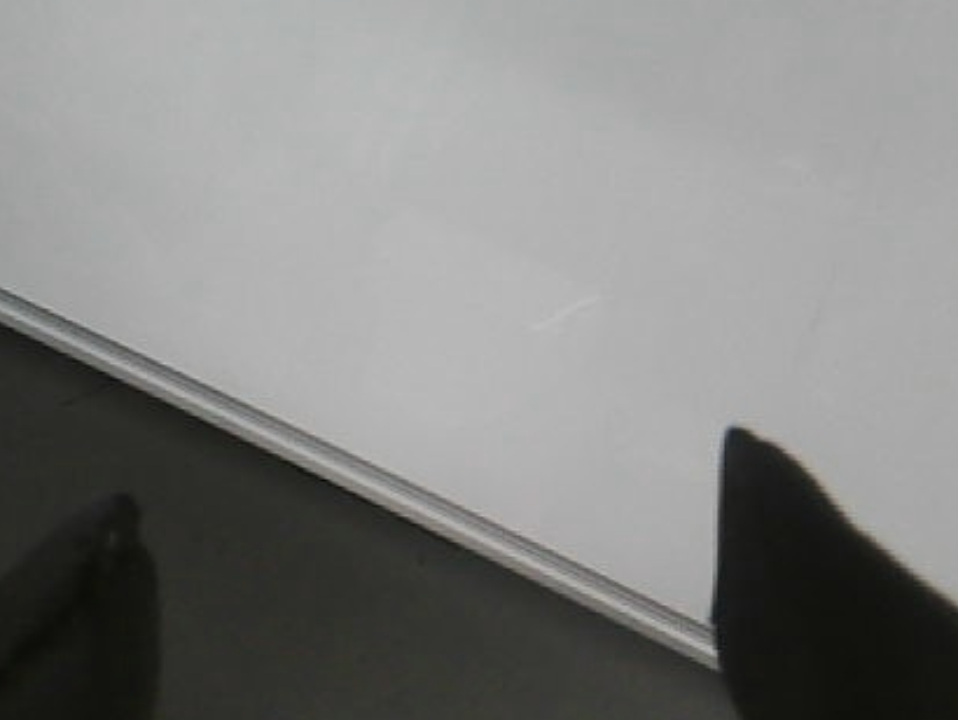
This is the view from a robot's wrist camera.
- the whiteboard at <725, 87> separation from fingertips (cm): 28.9
